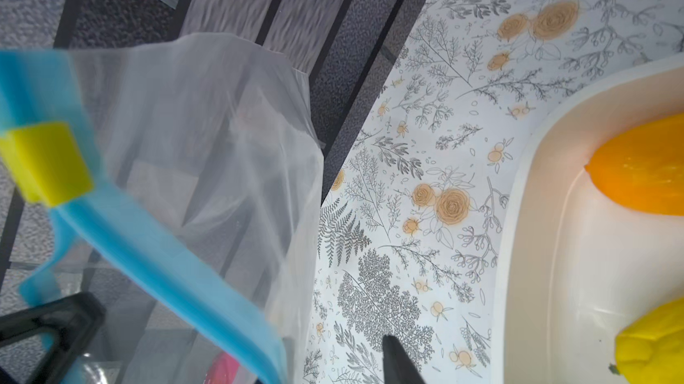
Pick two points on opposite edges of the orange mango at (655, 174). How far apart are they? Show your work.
Physical size ≈ 5.6 cm
Edge pixels: (655, 121), (655, 213)
Size in the image = 213 − 121 = 92 px
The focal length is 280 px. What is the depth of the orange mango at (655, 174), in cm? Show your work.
Depth = focal length × physical size / size in the image = 280 × 5.6 / 92 = 17.0 cm
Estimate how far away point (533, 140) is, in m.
0.20
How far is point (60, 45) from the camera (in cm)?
28.5
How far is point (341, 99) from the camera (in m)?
0.48
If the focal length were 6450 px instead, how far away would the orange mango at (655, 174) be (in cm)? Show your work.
Depth = focal length × physical size / size in the image = 6450 × 5.6 / 92 = 392.6 cm
